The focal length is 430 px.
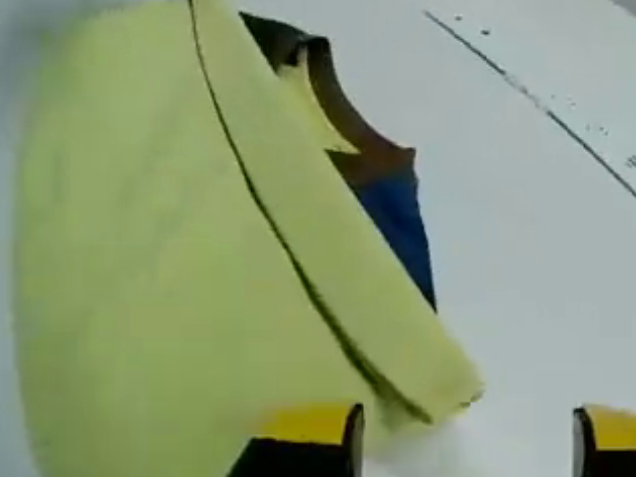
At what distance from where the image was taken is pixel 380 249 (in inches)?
7.05

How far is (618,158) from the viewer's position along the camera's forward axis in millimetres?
271

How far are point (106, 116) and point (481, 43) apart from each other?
326 mm

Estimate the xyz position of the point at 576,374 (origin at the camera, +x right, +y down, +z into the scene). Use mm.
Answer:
(114, 67, 163)

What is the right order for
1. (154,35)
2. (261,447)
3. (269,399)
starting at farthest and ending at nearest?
(154,35) → (269,399) → (261,447)

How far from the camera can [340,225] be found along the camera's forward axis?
0.188m

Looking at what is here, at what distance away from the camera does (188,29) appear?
0.290m

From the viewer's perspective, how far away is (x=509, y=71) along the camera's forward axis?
325mm

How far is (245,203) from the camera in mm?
199

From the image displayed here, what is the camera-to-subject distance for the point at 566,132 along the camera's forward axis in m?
0.282

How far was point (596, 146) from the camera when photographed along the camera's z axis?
276mm

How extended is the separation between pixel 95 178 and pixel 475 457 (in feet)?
0.702

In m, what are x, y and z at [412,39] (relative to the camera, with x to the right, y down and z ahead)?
(0.074, -0.172, 0.333)

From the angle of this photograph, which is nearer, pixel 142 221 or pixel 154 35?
pixel 142 221

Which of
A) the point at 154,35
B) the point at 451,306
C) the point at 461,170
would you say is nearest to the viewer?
the point at 451,306

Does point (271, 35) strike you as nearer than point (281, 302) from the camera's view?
No

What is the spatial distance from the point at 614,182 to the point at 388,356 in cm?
22.9

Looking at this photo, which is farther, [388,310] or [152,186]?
[152,186]

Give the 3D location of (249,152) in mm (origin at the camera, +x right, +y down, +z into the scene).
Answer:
(-37, -43, 216)

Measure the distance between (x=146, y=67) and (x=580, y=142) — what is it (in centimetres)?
32.7

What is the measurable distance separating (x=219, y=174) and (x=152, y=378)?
104 mm

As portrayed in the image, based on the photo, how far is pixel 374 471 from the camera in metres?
0.138

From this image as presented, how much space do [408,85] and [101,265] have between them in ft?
0.758
